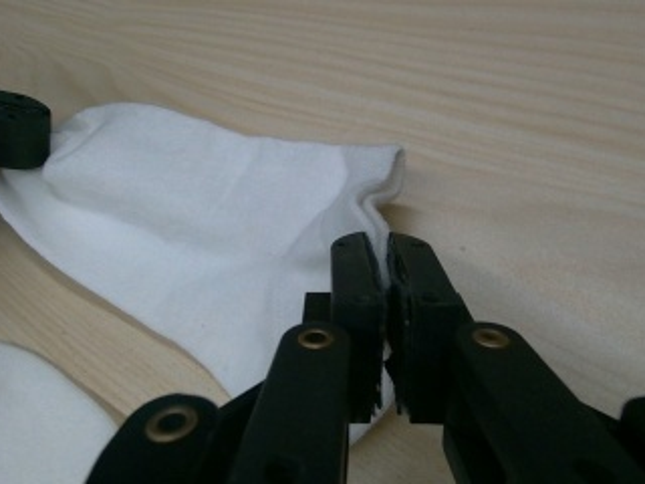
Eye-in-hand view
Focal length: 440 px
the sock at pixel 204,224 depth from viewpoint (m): 0.160
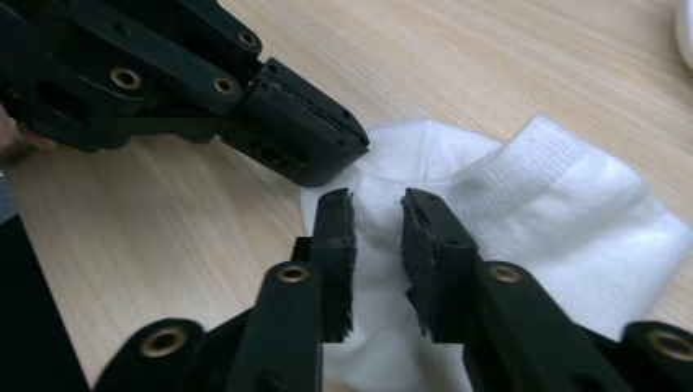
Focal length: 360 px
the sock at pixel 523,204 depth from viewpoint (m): 0.096
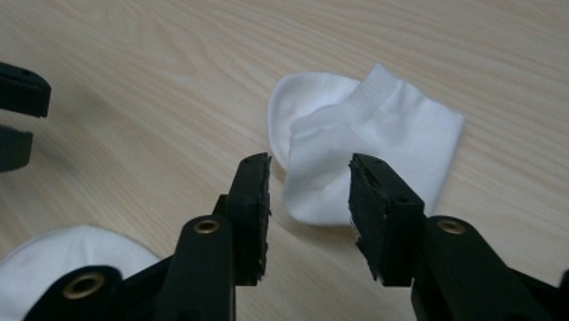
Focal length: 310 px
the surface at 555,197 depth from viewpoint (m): 0.152
